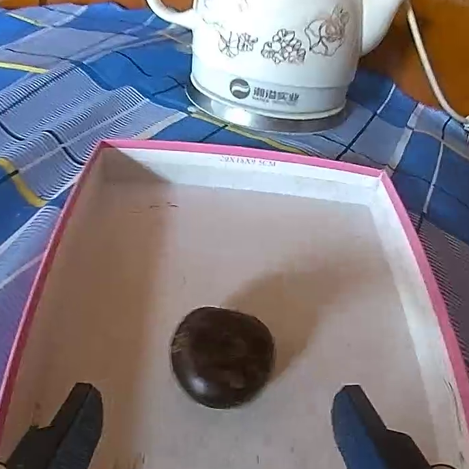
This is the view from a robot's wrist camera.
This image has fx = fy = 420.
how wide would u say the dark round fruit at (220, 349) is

Something like 41 millimeters.

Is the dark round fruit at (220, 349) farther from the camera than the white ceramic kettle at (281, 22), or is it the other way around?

The farther one is the white ceramic kettle.

